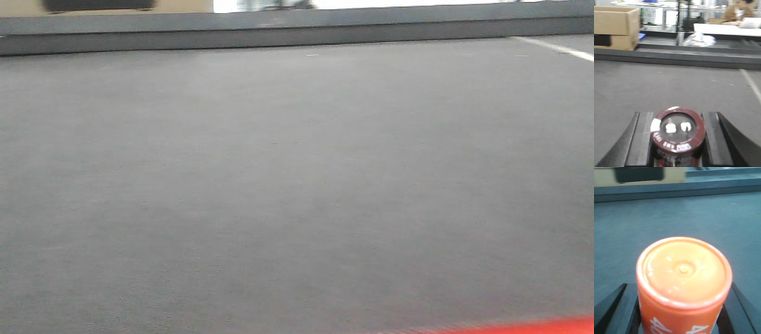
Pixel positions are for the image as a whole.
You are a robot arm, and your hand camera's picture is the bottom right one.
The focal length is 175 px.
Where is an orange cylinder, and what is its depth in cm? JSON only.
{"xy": [684, 283], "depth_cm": 8.5}
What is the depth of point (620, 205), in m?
0.883
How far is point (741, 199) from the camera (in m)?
0.923
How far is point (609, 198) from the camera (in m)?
0.899
